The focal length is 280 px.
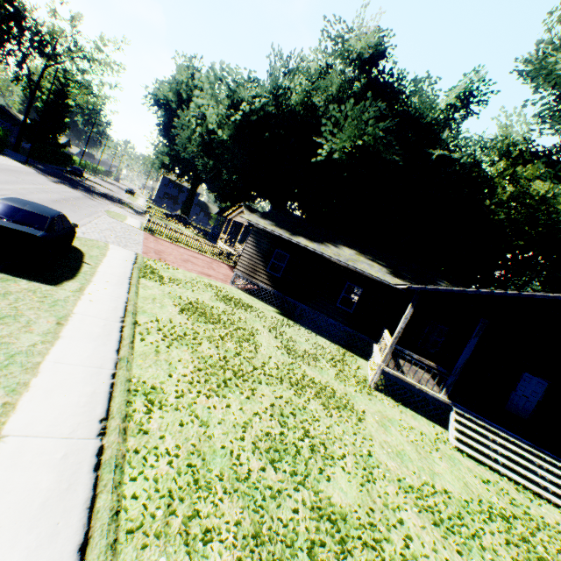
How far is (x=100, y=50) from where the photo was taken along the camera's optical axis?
1604 inches

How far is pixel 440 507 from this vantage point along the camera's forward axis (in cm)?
619

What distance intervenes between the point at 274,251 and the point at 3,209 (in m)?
12.7

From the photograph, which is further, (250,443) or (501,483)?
(501,483)

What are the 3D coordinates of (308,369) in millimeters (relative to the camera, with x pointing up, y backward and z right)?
(-3373, -10633, 1047)

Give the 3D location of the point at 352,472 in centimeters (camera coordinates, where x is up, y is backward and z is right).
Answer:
(-413, -604, 156)

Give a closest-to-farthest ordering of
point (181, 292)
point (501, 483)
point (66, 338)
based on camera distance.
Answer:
1. point (66, 338)
2. point (501, 483)
3. point (181, 292)

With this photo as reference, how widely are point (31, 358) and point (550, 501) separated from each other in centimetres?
1462

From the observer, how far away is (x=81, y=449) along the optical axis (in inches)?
151

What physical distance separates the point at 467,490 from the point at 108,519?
8.52 meters

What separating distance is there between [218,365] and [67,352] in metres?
3.54

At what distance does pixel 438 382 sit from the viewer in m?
13.6

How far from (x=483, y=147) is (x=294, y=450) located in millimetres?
33996

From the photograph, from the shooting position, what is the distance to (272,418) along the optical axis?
260 inches

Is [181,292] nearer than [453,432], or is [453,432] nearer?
[453,432]

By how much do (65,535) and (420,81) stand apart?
35076 millimetres

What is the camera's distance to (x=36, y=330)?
5.76 m

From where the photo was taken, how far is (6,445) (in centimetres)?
347

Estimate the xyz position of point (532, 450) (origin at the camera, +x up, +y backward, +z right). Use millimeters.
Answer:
(-5957, -9852, 8851)

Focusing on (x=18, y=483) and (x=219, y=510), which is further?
(x=219, y=510)

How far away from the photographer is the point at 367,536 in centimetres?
465

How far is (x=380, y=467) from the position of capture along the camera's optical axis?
664 cm

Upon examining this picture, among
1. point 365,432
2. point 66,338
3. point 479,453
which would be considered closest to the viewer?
point 66,338
